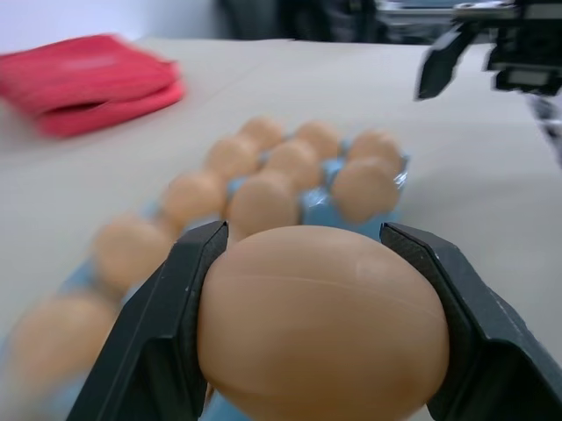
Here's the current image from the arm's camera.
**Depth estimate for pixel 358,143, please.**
~9.9 inches

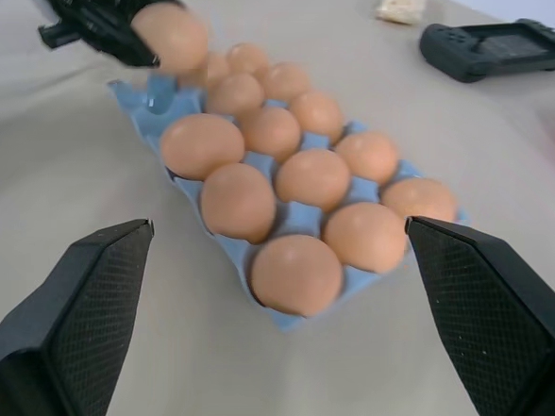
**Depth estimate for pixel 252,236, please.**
~7.6 inches

